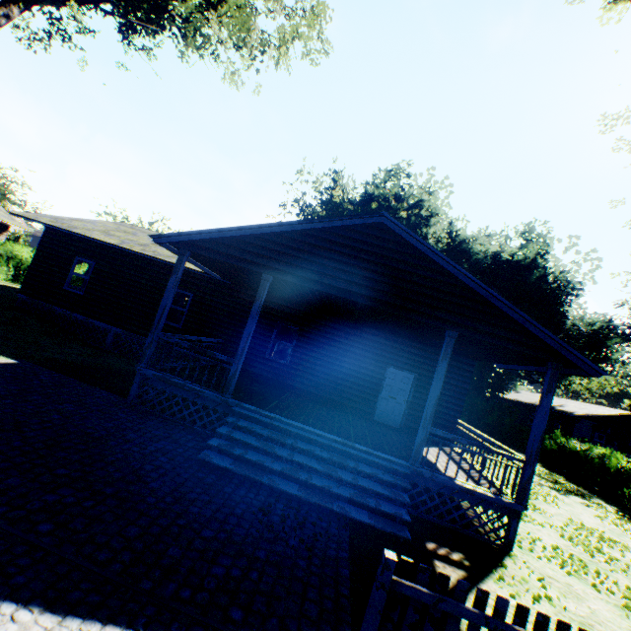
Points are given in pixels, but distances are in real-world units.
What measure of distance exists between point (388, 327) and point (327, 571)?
7.78 m

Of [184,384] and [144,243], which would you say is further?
[144,243]

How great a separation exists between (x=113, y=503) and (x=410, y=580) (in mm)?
4733

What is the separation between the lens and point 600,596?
21.4ft

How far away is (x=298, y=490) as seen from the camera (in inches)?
254

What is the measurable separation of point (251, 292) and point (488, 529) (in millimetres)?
11178

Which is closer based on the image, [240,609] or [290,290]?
[240,609]

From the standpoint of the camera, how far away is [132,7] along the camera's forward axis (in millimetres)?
15594

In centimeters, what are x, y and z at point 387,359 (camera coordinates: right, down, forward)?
(294, 178, 1281)

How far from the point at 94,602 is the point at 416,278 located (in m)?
7.89

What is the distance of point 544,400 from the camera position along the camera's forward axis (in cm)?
750

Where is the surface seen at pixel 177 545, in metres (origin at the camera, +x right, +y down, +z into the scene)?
(-1.83, 3.06, 4.20)

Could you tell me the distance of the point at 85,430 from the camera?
21.0 feet

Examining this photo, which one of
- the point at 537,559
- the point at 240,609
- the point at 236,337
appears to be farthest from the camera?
the point at 236,337

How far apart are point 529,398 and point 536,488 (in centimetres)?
3639

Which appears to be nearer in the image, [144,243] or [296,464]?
[296,464]

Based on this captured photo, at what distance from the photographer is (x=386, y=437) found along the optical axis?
10.2 m

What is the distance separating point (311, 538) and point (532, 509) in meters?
9.87

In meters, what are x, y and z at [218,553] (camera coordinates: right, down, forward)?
(-1.32, 3.23, 4.29)

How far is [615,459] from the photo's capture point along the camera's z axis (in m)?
18.0

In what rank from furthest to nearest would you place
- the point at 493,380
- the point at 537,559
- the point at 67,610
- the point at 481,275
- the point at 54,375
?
the point at 481,275 → the point at 493,380 → the point at 54,375 → the point at 537,559 → the point at 67,610

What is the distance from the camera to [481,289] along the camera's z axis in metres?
7.43

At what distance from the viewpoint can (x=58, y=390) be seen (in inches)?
312
